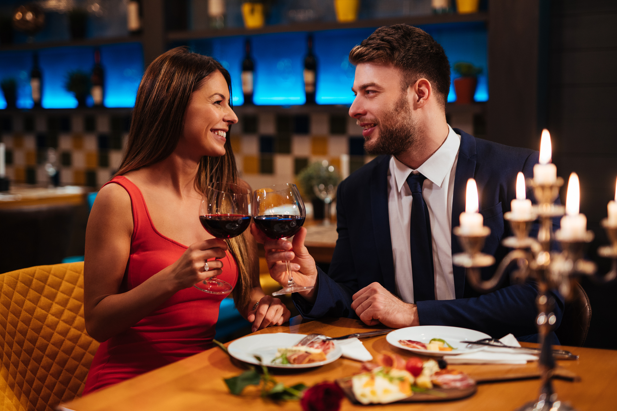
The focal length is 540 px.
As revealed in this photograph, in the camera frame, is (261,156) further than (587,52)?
Yes

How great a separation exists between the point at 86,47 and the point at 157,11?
36.3 inches

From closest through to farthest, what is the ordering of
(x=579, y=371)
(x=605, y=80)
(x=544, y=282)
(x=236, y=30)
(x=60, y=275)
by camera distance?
(x=544, y=282) → (x=579, y=371) → (x=60, y=275) → (x=605, y=80) → (x=236, y=30)

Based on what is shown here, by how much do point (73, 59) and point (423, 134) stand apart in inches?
152

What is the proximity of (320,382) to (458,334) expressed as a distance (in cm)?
39

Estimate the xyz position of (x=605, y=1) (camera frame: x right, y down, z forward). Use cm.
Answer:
(152, -105, 276)

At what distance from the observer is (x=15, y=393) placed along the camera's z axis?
4.39 ft

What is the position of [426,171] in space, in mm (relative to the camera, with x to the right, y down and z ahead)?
(356, -103, 1637)

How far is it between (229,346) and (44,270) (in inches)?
28.0

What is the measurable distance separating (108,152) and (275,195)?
11.8 ft

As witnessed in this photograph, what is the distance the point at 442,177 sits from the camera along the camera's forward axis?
1.62m

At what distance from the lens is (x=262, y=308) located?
138 cm

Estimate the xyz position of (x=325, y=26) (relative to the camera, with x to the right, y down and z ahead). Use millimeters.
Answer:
(101, -1066, 3223)

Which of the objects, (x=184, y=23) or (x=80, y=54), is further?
(x=80, y=54)

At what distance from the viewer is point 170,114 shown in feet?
5.06

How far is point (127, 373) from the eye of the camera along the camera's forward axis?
1.40m

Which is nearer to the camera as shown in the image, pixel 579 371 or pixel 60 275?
pixel 579 371

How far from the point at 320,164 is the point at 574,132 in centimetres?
138

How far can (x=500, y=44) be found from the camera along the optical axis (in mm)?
2750

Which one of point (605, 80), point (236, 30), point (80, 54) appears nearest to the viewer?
point (605, 80)

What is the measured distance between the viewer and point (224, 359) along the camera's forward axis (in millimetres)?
1058

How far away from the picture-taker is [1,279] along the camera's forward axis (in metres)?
1.36

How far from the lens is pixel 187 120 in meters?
1.57
